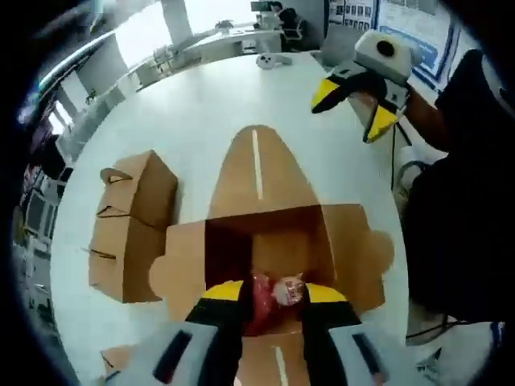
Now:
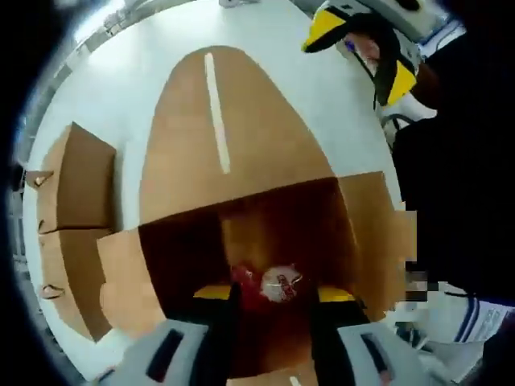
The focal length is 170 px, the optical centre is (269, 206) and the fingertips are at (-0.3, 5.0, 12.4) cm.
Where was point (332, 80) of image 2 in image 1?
[342, 133]
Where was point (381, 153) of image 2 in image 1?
[381, 190]
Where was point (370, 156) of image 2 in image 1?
[368, 193]
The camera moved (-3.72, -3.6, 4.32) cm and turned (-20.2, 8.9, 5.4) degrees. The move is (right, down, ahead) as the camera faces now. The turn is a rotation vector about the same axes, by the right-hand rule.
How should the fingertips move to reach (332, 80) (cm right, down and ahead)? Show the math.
In image 1: (342, 133)
Lens distortion: too large to triangulate
Depth by eye: about 17.7 cm
Right of the camera: about 8.9 cm
Down from the camera: about -17.9 cm
Offset = (right, down, depth) - fingertips = (8.9, -17.9, 17.7) - (-0.3, 5.0, 12.4) = (9.2, -22.9, 5.3) cm
If I closed now, would that point be between the fingertips? no
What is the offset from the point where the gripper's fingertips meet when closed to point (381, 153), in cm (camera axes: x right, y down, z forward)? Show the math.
In image 1: (381, 190)
Lens distortion: too large to triangulate
Depth by eye: about 17.4 cm
Right of the camera: about 14.3 cm
Down from the camera: about -6.9 cm
Offset = (right, down, depth) - fingertips = (14.3, -6.9, 17.4) - (-0.3, 5.0, 12.4) = (14.6, -11.9, 5.0) cm
If I closed now, would that point be between the fingertips? no
